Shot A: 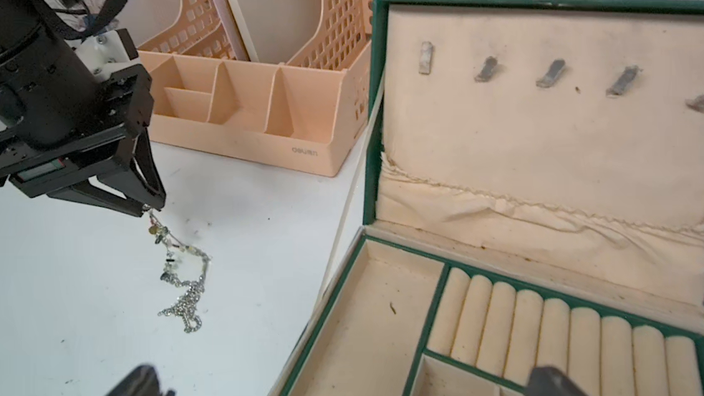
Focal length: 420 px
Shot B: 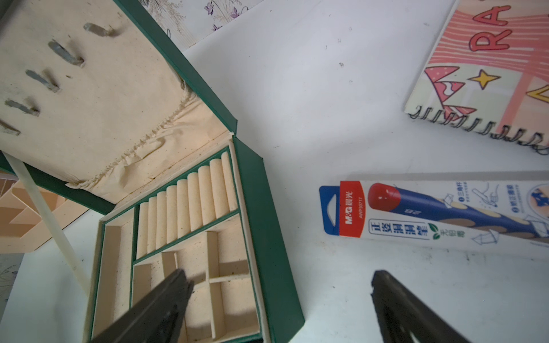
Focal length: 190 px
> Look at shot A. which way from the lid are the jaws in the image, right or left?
left
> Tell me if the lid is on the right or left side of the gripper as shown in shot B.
left
